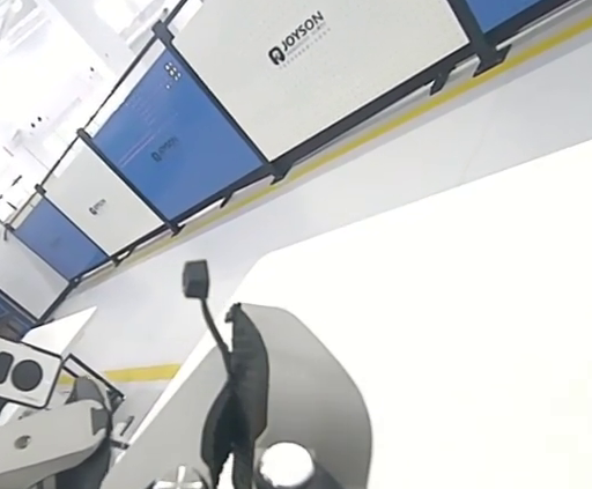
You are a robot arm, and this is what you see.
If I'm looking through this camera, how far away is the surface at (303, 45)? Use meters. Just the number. 2.787
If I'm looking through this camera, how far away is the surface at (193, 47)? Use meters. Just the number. 3.043
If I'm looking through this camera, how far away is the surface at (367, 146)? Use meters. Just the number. 2.735
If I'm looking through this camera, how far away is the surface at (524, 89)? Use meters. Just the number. 2.115
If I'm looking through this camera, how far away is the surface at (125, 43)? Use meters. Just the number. 5.452
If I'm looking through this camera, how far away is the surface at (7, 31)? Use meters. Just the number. 5.423
